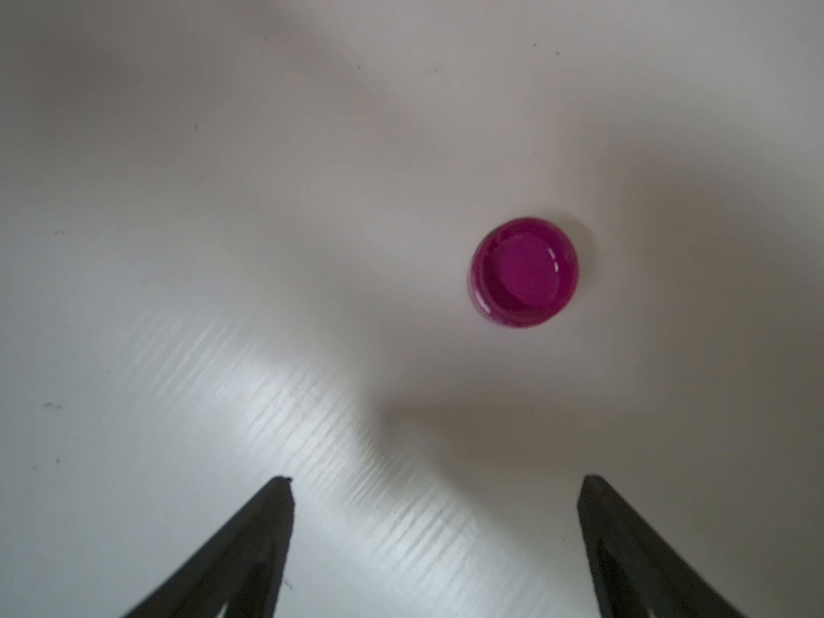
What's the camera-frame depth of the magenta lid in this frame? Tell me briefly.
The depth is 12.4 cm.

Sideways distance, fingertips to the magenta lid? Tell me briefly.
3.2 cm right, approximately.

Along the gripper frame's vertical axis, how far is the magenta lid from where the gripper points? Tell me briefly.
Roughly 4.4 cm up.

